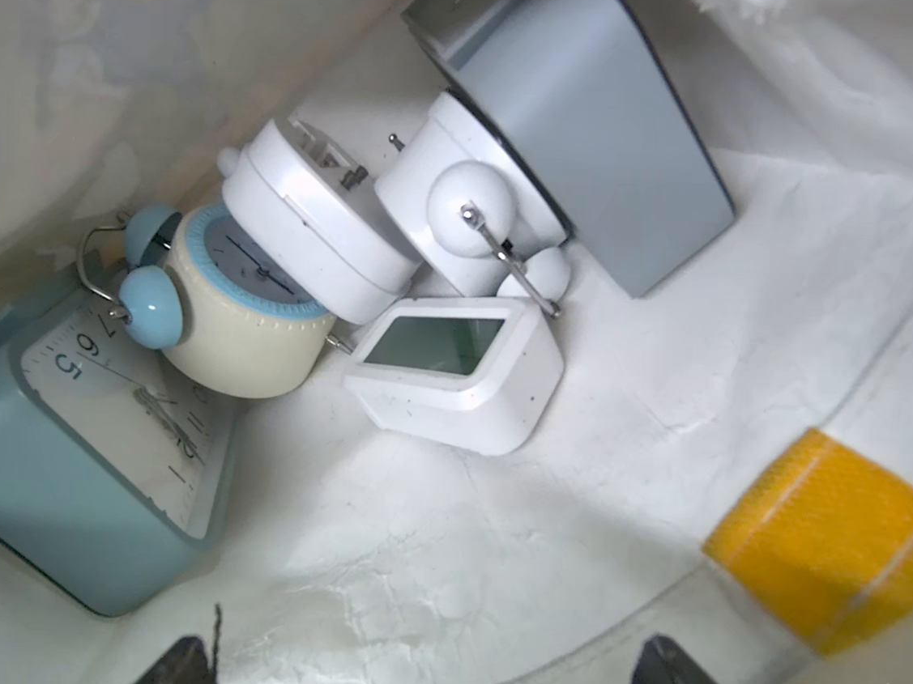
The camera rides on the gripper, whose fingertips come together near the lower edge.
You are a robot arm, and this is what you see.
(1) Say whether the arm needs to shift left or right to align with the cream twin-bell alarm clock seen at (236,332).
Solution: left
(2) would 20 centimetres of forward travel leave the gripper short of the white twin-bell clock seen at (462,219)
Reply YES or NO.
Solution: NO
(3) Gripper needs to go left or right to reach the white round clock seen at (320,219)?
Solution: left
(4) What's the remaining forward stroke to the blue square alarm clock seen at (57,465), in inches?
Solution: 3.1
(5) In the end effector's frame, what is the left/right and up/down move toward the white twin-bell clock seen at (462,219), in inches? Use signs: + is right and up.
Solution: (0.5, 1.7)
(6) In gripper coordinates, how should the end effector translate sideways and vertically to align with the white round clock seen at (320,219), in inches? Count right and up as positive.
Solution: (-1.7, 1.5)
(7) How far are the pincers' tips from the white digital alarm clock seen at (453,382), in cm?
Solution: 11.3
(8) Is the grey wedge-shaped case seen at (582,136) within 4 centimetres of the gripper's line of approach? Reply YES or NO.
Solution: NO
